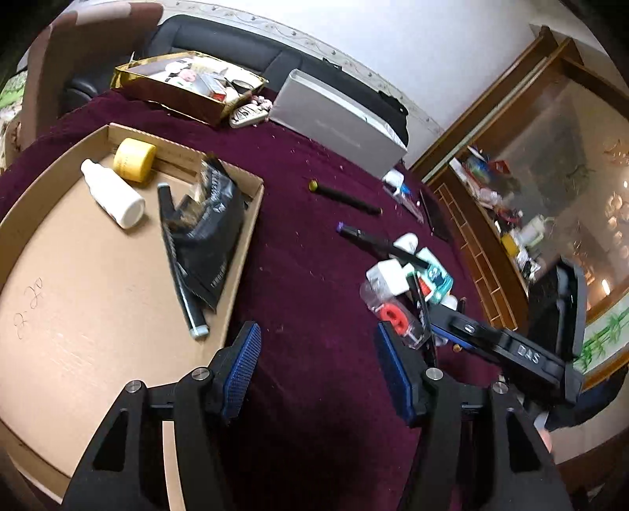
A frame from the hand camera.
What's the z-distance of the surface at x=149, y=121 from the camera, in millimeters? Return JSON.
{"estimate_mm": 229}
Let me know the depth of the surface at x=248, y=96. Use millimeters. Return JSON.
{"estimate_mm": 368}
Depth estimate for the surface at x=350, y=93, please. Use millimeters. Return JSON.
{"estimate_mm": 1178}
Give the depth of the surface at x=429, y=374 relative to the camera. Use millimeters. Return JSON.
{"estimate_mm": 72}
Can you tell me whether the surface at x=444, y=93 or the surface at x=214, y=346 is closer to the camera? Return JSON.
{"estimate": "surface at x=214, y=346"}
